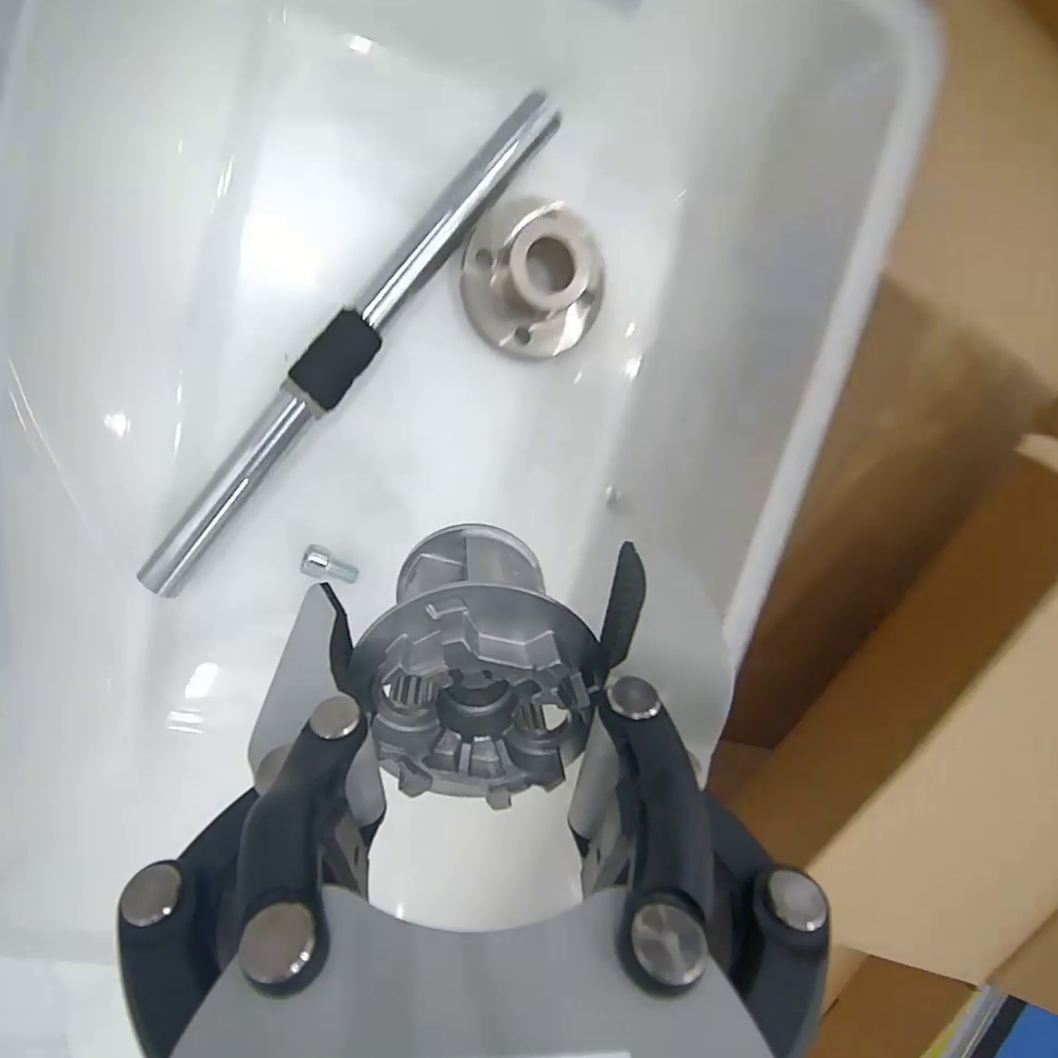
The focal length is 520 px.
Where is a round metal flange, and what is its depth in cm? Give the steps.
Pixel: (534, 264)
Opposite edges: (532, 197), (532, 359)
Apparent size = 359 − 197 = 162 px
Real size ≈ 6.1 cm
Distance = focal length × real size / apparent size = 520 × 6.1 / 162 = 19.6 cm
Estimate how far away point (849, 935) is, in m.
0.244
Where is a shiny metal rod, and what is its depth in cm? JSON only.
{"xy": [432, 240], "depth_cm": 19.1}
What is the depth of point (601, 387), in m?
0.224
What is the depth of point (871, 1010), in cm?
33.0
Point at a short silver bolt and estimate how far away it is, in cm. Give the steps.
Pixel: (317, 563)
Opposite edges: (302, 556), (358, 577)
Apparent size = √((358 − 302)² + (577 − 556)²) = 60 px
Real size ≈ 2.4 cm
Distance = focal length × real size / apparent size = 520 × 2.4 / 60 = 20.8 cm
